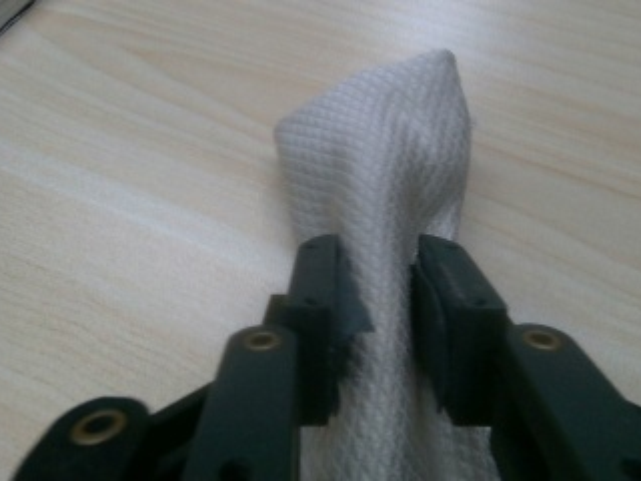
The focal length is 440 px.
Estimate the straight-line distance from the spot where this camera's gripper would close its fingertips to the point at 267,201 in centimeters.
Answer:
4.2

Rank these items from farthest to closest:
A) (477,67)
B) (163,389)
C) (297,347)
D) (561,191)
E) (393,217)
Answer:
(477,67)
(561,191)
(163,389)
(393,217)
(297,347)

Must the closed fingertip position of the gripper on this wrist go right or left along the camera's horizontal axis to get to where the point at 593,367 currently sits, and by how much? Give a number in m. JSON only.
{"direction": "right", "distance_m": 0.025}

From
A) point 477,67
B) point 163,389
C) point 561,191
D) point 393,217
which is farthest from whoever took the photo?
point 477,67

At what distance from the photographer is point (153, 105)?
0.152m

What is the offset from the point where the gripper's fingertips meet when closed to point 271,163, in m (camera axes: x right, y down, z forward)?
(-0.029, -0.031, 0.029)

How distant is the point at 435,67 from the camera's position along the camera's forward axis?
0.105 m

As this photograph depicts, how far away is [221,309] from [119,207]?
0.153 feet

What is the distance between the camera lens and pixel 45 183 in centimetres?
13.8

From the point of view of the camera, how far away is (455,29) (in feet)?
0.555

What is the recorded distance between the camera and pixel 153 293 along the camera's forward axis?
122 millimetres

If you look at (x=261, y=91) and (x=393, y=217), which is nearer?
(x=393, y=217)

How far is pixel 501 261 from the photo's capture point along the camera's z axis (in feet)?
0.413

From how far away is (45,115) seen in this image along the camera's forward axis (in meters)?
0.150

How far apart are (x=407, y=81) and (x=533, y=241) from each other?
6.4 cm

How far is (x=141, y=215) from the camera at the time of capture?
13.3cm

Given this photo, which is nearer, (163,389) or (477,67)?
(163,389)

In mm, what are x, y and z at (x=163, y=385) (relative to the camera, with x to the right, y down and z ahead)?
(-40, 37, 112)

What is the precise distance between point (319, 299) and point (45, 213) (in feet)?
0.345

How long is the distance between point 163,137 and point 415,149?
90 mm

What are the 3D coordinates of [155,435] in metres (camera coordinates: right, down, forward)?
(-0.022, 0.026, 0.058)

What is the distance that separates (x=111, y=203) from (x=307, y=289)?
89 millimetres

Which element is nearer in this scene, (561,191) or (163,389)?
(163,389)

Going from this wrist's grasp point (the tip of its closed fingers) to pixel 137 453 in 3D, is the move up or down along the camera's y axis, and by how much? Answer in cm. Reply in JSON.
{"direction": "down", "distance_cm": 1.9}

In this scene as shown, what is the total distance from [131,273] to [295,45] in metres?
0.103

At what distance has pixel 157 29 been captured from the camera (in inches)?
6.67

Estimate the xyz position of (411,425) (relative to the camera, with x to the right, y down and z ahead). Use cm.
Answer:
(1.6, 3.3, 7.6)
